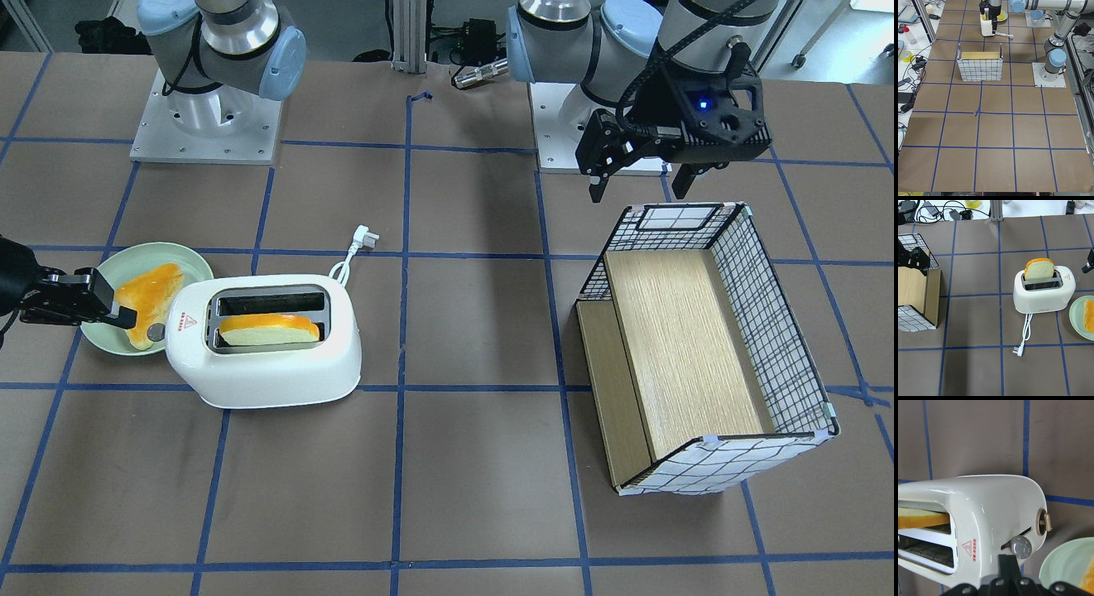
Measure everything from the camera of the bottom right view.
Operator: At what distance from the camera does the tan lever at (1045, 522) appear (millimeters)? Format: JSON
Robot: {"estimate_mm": 272}
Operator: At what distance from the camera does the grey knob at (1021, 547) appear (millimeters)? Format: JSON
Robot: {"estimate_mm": 188}
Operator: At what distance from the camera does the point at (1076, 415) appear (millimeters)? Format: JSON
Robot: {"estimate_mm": 264}
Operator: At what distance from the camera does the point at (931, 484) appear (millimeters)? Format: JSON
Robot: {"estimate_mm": 235}
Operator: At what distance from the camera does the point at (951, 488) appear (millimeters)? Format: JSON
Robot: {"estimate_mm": 208}
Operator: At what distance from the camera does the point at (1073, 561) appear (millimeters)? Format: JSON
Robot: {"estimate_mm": 310}
